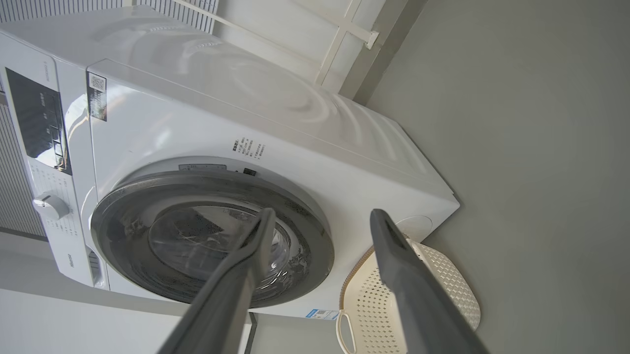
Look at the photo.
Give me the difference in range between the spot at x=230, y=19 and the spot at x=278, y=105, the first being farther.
63.6cm
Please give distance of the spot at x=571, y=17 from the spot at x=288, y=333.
155.3cm
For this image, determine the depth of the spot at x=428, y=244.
62.9cm
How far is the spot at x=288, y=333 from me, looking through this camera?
131.0cm
